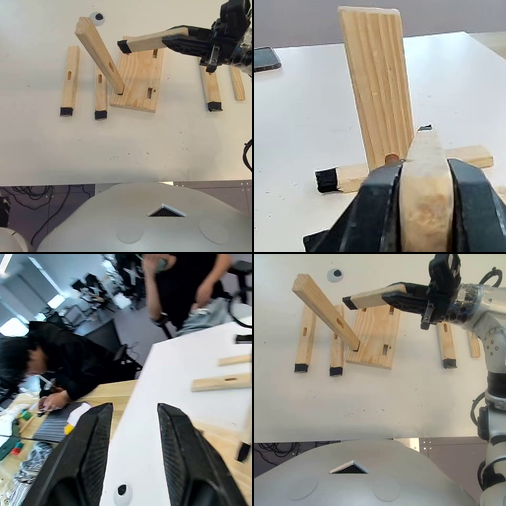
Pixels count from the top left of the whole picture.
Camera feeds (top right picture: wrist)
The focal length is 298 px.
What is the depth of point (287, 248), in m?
0.322
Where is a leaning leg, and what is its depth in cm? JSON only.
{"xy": [378, 85], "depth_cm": 19.5}
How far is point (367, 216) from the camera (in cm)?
6.6
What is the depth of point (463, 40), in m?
0.947
